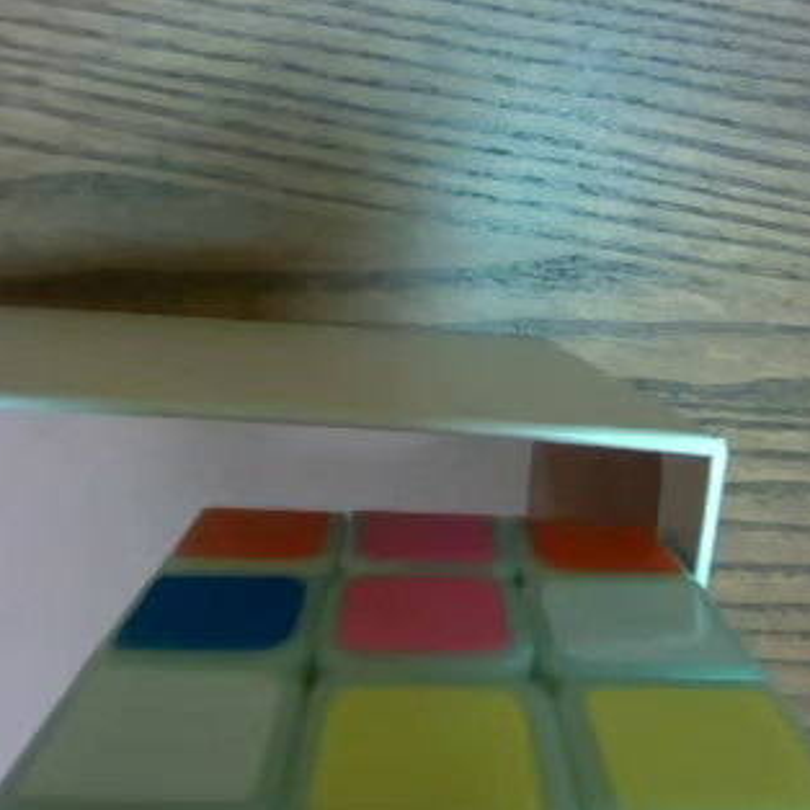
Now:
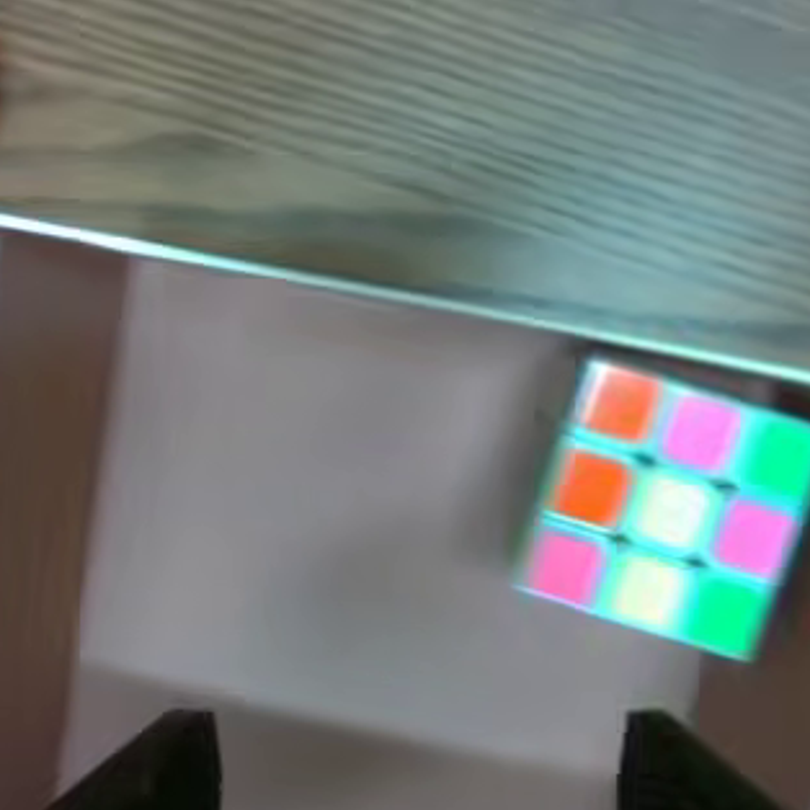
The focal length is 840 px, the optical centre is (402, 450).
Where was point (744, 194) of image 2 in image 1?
[475, 88]
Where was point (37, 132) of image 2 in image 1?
out of view
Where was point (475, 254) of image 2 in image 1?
[114, 223]
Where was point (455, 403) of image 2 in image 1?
[127, 435]
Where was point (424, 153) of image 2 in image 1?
[9, 86]
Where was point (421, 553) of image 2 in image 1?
hidden
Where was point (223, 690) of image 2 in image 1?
out of view
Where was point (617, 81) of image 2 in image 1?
out of view
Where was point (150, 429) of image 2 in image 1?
out of view
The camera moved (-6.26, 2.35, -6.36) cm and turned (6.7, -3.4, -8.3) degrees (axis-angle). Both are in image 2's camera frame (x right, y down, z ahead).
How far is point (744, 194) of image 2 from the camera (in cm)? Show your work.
Same point in image 1: (475, 88)
Lens distortion: small
Corrected for the turn = (475, 88) rotated by (-6.7, 3.4, 8.3) degrees = (564, 214)
Shift in x = 564 - 744 = -180 px
Pixels from centre = 564 - 402 = 162 px
Depth = (focal length * move right - pixels from centre * move ahead) / shift = (840 * (-6.26) - 162 * (-6.36)) / (-180) = (-5258.4 - (-1030.32)) / (-180) = -4228.08 / (-180) = 23.5 cm
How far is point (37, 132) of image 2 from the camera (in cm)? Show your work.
Same point in image 1: out of view, so can't triangulate
Estimated depth ≈ 24.0 cm
